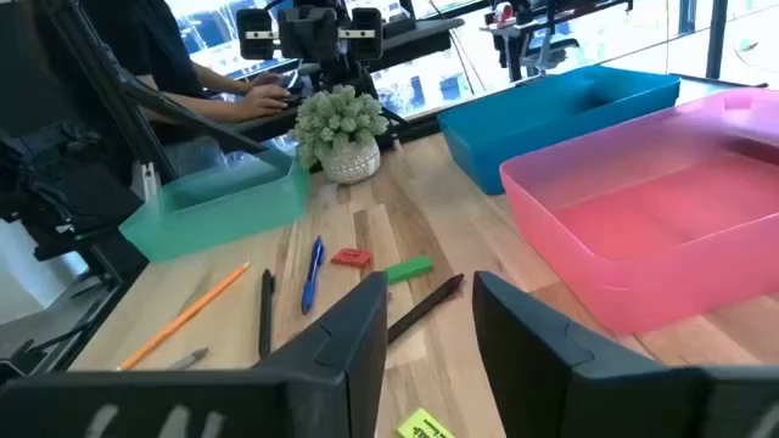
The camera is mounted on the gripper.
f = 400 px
[INFO] the orange pencil from fingertips, gripper axes: left by 9.3 inches, down by 7.4 inches, forward by 10.2 inches
[INFO] the black pen at (269,281) offset from the gripper tips along pointing direction: 11.2 inches
[INFO] the black pen at (269,281) left-right relation to gripper: left
[INFO] the red eraser at (356,257) offset from the gripper tips along pointing direction: 11.4 inches
